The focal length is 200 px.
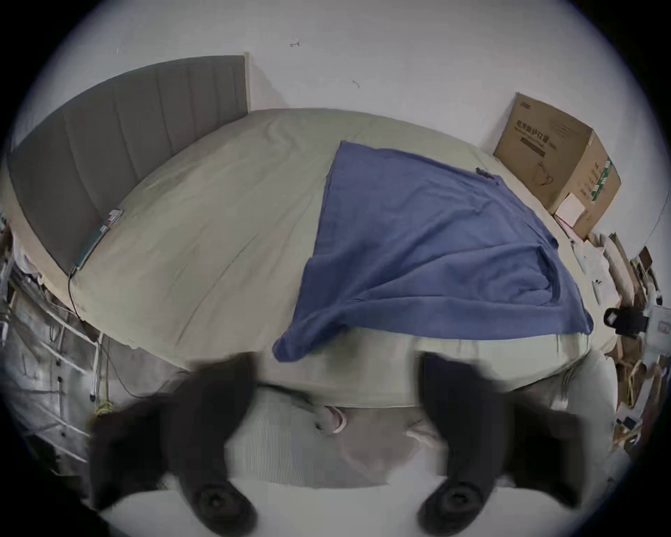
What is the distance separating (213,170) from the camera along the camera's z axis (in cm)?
34.6

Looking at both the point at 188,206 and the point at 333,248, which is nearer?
the point at 333,248

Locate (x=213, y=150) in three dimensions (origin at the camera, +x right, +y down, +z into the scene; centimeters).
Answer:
(-34.3, -33.3, 42.5)

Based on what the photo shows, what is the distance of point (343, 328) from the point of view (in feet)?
0.579

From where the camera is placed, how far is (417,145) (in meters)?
0.544

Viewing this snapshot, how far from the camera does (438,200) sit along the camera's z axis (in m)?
0.327

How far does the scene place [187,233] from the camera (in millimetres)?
233

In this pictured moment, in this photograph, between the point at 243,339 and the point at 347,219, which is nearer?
the point at 243,339

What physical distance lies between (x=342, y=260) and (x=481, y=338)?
0.185 m

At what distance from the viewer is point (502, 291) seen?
0.214 meters

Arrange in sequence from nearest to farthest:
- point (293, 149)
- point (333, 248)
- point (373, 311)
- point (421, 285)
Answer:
point (373, 311) < point (421, 285) < point (333, 248) < point (293, 149)

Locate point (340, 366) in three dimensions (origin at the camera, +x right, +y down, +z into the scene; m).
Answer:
(0.004, 0.083, 0.157)

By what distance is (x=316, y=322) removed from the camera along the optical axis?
0.541ft

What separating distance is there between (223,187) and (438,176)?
458 millimetres

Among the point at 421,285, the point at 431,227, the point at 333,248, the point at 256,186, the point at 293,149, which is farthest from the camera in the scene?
the point at 293,149

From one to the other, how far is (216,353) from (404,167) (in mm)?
479

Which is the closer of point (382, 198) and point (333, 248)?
point (333, 248)

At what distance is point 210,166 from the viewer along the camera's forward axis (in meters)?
0.359

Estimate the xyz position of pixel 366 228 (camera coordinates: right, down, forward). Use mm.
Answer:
(41, -55, 259)

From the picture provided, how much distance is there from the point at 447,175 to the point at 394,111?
736mm

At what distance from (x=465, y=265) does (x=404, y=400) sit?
18.3 cm

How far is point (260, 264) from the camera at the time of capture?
8.35 inches

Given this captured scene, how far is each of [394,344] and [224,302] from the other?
171 mm
